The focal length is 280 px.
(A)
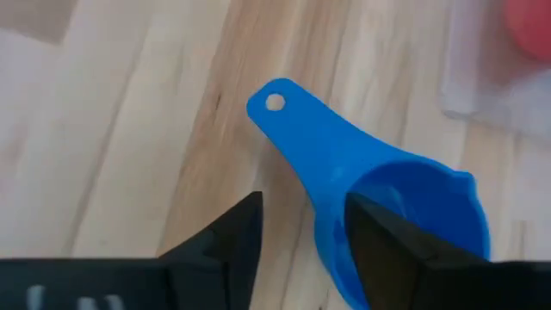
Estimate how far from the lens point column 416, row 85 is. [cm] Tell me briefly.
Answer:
Maybe 19.0 centimetres.
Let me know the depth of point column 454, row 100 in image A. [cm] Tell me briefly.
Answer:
Its depth is about 19.2 centimetres.
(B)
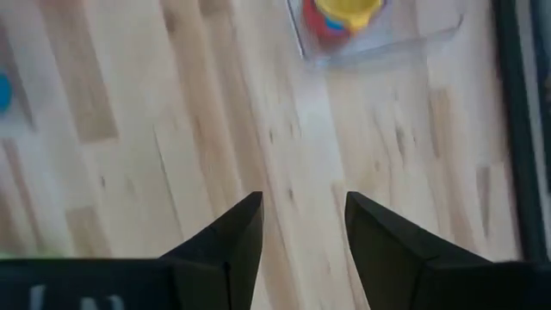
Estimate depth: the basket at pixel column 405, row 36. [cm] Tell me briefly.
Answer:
Approximately 34.1 centimetres.
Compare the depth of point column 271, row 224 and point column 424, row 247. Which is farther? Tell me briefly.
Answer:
My answer is point column 271, row 224.
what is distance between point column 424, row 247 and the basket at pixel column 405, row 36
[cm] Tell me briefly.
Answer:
34.7 centimetres
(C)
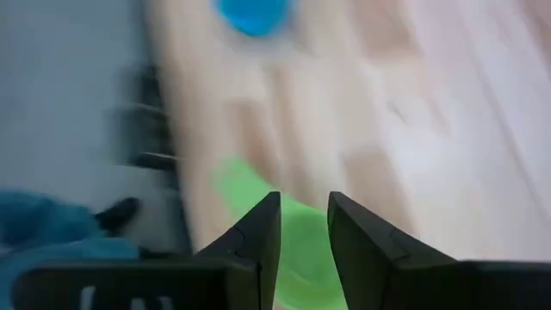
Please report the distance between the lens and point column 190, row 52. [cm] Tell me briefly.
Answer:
Its depth is about 28.2 centimetres.
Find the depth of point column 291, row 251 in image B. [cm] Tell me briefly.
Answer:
I'd say 36.2 centimetres.
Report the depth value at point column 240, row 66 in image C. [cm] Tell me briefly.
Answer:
Point column 240, row 66 in image C sits about 27.0 centimetres away.
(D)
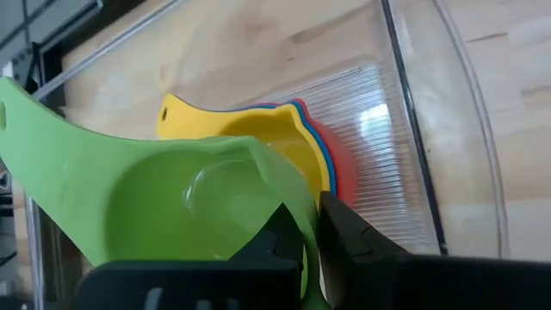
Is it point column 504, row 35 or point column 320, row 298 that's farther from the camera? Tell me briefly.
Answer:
Point column 504, row 35 is more distant.
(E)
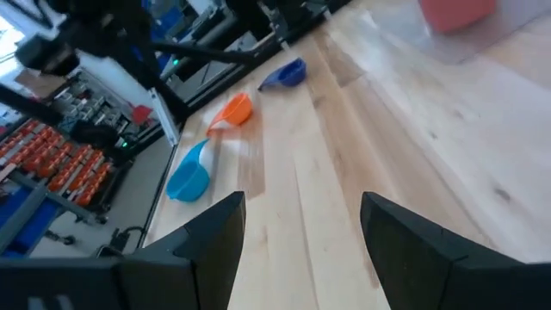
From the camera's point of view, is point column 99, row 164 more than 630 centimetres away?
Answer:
no
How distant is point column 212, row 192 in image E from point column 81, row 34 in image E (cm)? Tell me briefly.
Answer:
The distance is about 24.2 centimetres.
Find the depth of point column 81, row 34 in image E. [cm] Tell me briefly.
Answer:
Depth: 29.3 centimetres.
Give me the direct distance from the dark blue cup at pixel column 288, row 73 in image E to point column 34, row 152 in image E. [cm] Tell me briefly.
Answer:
About 353.1 centimetres.
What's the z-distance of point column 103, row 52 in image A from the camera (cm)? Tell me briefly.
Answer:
About 16.8 centimetres from the camera.
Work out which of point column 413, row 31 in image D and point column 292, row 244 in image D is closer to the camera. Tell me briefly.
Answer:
The closer one is point column 292, row 244 in image D.
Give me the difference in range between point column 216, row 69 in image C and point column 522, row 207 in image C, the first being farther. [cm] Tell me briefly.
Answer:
Point column 216, row 69 in image C is 6.3 centimetres farther back.
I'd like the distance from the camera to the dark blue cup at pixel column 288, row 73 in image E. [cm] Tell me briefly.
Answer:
Looks like 49.1 centimetres.
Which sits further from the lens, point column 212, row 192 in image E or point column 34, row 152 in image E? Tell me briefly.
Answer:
It's point column 34, row 152 in image E.
